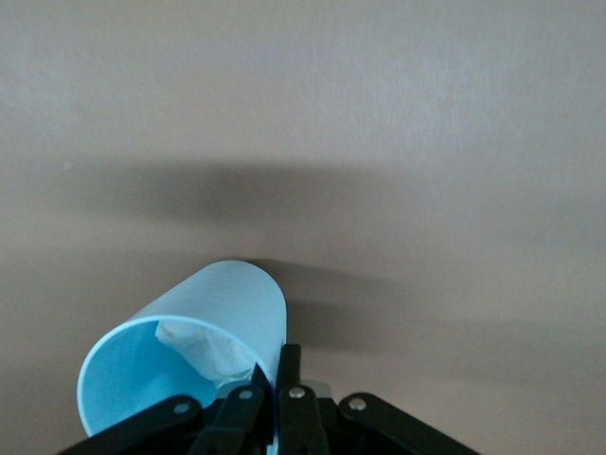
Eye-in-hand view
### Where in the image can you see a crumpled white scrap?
[213, 351]

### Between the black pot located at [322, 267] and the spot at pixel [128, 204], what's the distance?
This photo doesn't show any black pot.

